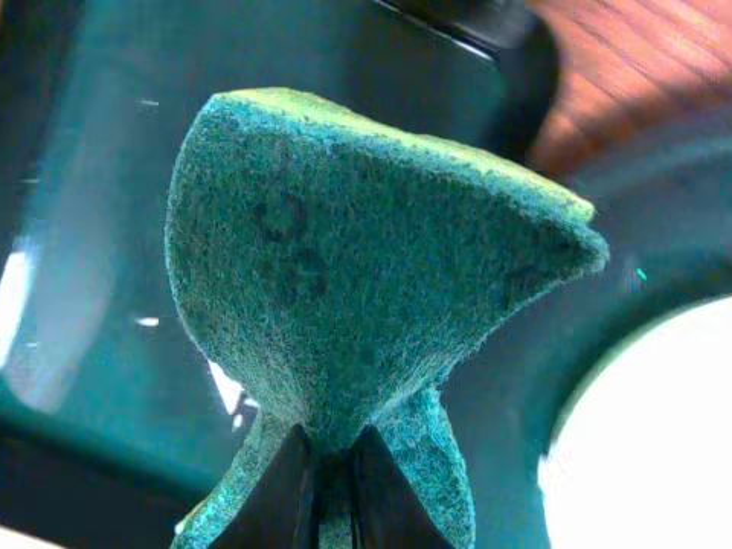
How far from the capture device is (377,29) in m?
0.20

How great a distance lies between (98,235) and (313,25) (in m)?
0.13

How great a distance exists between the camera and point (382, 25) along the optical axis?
0.20 metres

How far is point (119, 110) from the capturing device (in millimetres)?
201

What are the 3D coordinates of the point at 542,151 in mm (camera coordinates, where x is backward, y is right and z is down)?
(-224, 77, -54)

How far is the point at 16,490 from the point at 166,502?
0.07 m

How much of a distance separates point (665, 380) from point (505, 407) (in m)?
0.08

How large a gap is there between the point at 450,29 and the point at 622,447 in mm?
217

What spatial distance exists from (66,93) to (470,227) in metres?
0.20

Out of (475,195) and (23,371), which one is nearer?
(475,195)

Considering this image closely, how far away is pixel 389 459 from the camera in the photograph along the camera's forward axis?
77mm

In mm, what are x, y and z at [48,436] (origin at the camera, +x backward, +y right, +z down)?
(-233, -158, 81)

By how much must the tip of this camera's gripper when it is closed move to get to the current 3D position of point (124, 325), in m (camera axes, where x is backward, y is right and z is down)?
(-0.129, -0.105, -0.010)

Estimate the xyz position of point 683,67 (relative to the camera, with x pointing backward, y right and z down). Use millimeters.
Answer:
(-220, 136, -89)

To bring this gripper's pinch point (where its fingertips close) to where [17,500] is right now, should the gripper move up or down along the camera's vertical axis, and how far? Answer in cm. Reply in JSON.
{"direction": "down", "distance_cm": 6.8}

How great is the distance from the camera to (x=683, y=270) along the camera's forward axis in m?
0.24

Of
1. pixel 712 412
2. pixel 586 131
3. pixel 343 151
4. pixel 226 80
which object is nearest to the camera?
pixel 343 151

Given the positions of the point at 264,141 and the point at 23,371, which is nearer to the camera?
the point at 264,141

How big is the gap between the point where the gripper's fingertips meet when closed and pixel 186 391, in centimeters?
16.2

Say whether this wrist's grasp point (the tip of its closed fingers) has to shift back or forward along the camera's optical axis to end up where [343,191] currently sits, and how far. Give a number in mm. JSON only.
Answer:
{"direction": "back", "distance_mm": 18}

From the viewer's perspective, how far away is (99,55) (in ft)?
0.64

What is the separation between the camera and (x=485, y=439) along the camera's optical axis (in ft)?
0.82

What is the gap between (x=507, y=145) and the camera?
0.21m

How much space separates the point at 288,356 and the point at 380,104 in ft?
0.50

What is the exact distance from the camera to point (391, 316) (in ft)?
0.27

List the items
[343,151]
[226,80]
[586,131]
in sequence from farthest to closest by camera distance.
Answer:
[586,131], [226,80], [343,151]

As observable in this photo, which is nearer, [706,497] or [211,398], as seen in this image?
[211,398]
